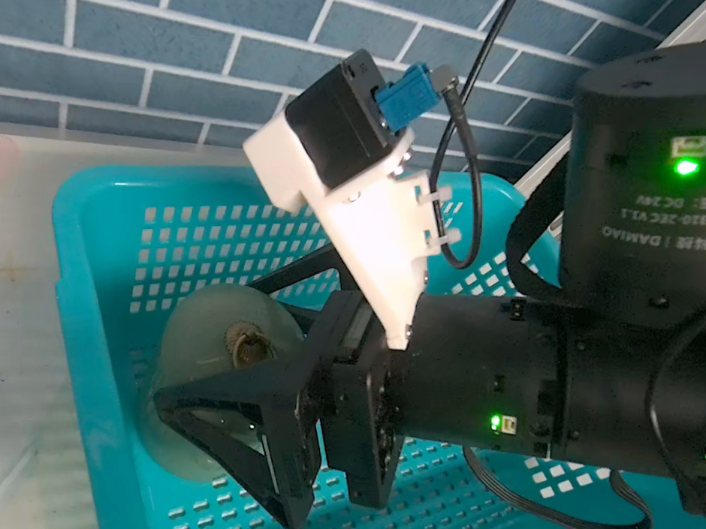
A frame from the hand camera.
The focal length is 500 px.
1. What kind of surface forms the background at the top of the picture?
A blue-grey brick-patterned wall with white lines
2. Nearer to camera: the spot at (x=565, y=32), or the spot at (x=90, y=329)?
the spot at (x=90, y=329)
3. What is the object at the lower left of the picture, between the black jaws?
A pale green, rounded object with a brown centre
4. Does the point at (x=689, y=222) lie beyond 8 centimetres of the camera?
yes
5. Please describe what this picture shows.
A black robotic arm with a gripper reaches into a perforated plastic basket around a pale, rounded object, with a tiled wall behind.
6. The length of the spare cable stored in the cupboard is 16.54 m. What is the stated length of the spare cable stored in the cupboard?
16.54 m
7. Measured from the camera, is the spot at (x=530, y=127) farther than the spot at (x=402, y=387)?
yes
